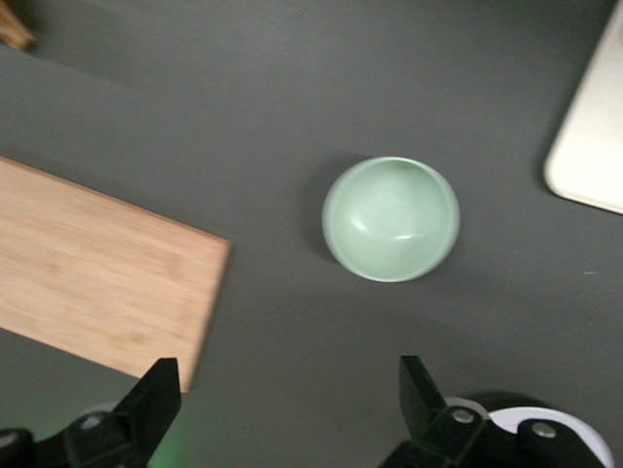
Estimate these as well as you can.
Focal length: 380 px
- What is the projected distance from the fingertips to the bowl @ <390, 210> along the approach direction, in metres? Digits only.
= 0.283
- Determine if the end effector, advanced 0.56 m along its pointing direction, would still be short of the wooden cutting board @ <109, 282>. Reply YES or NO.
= NO
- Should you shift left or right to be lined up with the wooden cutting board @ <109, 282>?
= left
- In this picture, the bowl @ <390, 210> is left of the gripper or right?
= right
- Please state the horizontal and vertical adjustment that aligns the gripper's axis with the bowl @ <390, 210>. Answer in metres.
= 0.099 to the right; 0.070 up
